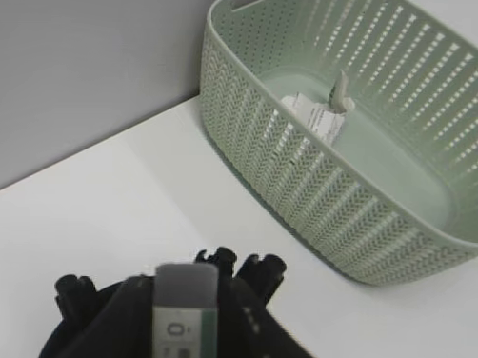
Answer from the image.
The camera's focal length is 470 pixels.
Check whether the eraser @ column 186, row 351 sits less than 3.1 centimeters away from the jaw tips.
Yes
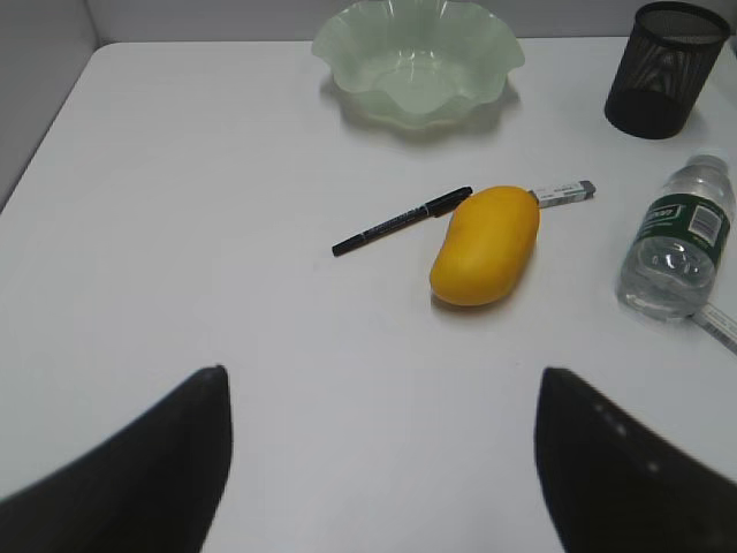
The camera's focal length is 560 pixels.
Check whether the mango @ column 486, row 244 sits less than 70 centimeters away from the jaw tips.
Yes
